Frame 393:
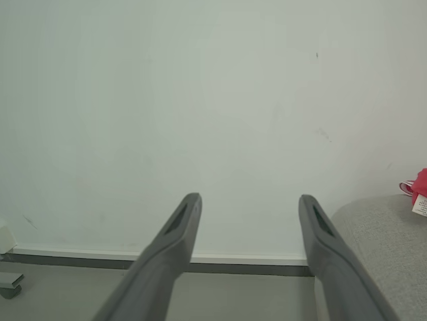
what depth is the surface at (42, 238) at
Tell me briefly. That's 88.4 centimetres.
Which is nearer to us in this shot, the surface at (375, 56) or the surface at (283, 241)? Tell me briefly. The closer one is the surface at (375, 56).
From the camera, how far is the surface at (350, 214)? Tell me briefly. It's 41.5 centimetres away.
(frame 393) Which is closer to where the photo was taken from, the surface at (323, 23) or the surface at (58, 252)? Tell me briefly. The surface at (323, 23) is in front.
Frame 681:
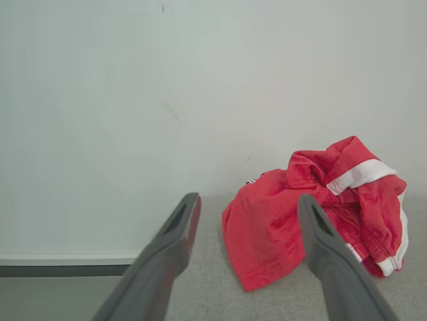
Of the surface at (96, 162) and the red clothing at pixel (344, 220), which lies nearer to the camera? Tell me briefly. The closer one is the red clothing at pixel (344, 220).
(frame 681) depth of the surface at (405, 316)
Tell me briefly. Estimated at 19.9 centimetres.
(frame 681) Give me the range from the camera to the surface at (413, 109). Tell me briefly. It's 49.4 centimetres away.
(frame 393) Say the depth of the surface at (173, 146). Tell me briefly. About 65.3 centimetres.
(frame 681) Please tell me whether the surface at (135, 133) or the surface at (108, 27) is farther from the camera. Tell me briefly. The surface at (135, 133), it's more distant.
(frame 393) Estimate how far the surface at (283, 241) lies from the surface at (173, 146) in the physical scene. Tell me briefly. About 39.9 centimetres apart.
